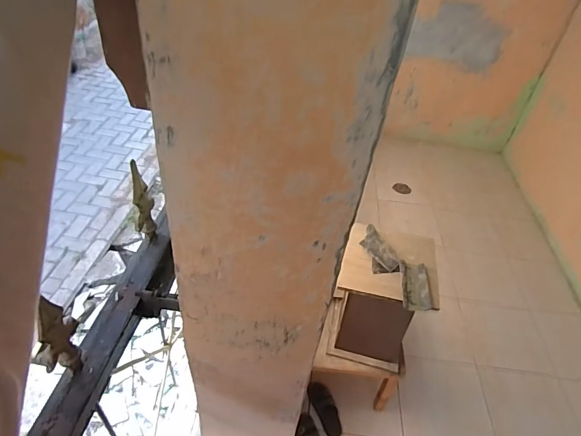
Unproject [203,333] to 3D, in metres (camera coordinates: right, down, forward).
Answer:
(-0.116, 0.153, 0.527)

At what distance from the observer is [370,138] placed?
32.3cm

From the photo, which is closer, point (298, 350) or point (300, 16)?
point (300, 16)

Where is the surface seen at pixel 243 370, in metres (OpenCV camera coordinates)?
(-0.070, 0.224, 0.585)

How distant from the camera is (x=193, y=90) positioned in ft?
0.98

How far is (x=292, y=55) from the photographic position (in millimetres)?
280

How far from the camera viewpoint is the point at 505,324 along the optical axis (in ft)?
6.90

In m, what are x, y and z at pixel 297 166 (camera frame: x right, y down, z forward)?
(0.006, -0.045, 0.344)

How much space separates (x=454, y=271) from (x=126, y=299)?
2.14 meters

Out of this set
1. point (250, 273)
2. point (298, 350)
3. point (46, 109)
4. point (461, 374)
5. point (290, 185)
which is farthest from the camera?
point (461, 374)

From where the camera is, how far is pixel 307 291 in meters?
0.46

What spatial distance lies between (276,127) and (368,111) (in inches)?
2.89

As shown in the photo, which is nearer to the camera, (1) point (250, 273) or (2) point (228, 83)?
(2) point (228, 83)

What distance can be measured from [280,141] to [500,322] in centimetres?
220.0

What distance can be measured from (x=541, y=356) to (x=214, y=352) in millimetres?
1982

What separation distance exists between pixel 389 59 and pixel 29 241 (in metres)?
0.25

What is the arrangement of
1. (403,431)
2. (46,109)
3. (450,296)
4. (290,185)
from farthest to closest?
(450,296), (403,431), (290,185), (46,109)

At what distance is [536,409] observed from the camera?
1.70m

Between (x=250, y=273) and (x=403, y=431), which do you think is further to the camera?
(x=403, y=431)

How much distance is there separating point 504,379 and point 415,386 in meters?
0.45

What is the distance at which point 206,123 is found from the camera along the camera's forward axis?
318 mm

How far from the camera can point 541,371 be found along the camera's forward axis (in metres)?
1.88

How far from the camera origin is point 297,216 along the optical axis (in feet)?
1.26
